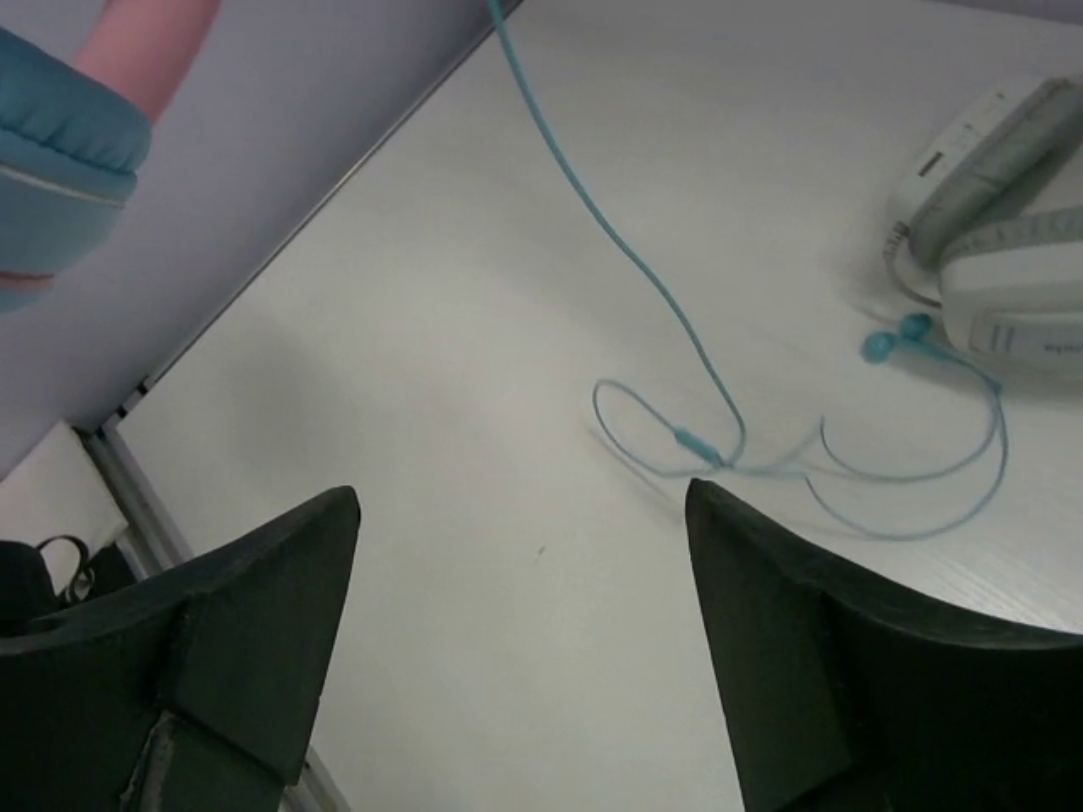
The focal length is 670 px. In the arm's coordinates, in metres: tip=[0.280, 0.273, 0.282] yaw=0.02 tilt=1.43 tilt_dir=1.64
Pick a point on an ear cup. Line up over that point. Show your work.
Ear cup: at (1051, 127)
Spot straight below the gripper: (705, 683)
Offset right in the image ≈ 0.217 m
Offset up in the image ≈ 0.228 m
Image right, in the arm's axes = (cos(yaw), sin(yaw)) = (cos(0.02), sin(0.02)) = (1.000, 0.020)
Image up, in the arm's axes = (-sin(yaw), cos(yaw)) = (-0.020, 1.000)
Move = offset right · image right + offset up · image up = 0.217 · (1.000, 0.020) + 0.228 · (-0.020, 1.000) = (0.212, 0.232) m
Target = tip + move = (0.280, 0.273) + (0.212, 0.232) = (0.492, 0.505) m
Distance to move = √(0.212² + 0.232²) = 0.314 m
Lined up already (within 0.02 m)? 0.314 ≥ 0.02, so no
